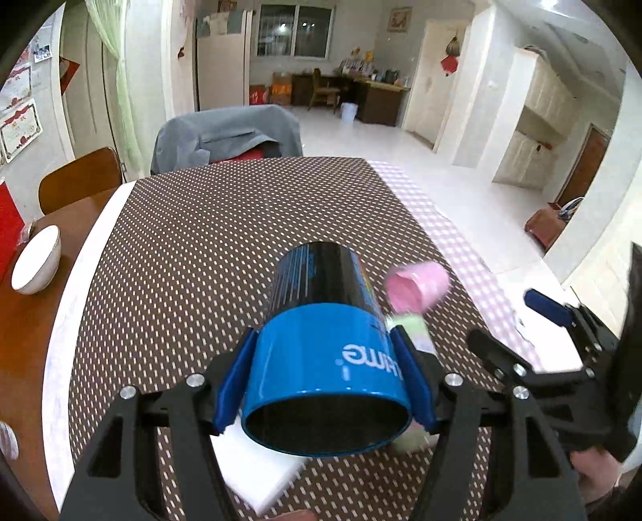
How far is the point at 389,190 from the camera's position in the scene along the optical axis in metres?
0.52

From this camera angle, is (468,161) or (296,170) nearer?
(296,170)

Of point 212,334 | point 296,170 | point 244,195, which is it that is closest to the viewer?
point 212,334

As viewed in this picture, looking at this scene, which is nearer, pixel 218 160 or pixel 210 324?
pixel 210 324

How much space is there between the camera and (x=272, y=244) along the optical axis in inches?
14.35

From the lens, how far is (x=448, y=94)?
8.078 ft

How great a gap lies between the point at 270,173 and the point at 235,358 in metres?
0.50

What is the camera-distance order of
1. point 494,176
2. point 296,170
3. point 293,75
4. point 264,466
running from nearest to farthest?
point 264,466
point 296,170
point 494,176
point 293,75

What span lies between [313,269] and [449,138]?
3331mm

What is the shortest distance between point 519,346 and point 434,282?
0.674 ft

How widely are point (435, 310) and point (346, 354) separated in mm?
280

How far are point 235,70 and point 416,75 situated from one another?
104.13 inches

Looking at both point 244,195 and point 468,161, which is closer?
point 244,195

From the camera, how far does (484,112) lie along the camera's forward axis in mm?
2140

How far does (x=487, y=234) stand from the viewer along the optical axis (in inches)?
69.16

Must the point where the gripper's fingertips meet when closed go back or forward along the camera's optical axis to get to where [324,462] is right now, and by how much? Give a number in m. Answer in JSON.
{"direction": "forward", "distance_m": 0.051}

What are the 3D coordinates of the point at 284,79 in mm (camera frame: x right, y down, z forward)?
(-644, -3192, 3238)

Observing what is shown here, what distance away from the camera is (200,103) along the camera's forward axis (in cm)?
271.1

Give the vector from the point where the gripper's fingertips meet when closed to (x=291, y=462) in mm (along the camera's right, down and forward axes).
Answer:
(-23, 111, 12)

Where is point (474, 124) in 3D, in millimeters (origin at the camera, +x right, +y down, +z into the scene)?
(1874, -1783, 2250)

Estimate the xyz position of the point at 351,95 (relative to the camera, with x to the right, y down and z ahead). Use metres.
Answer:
(0.473, -2.806, 3.285)

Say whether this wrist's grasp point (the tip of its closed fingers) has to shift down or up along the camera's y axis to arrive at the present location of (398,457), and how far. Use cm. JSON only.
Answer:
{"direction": "down", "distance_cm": 15.4}

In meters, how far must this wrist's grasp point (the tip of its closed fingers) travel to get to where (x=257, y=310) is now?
0.18

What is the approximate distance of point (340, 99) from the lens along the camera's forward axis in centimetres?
347.6

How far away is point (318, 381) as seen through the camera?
0.07 metres

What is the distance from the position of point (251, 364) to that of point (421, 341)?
17.2 cm

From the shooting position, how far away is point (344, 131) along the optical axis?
9.305 ft
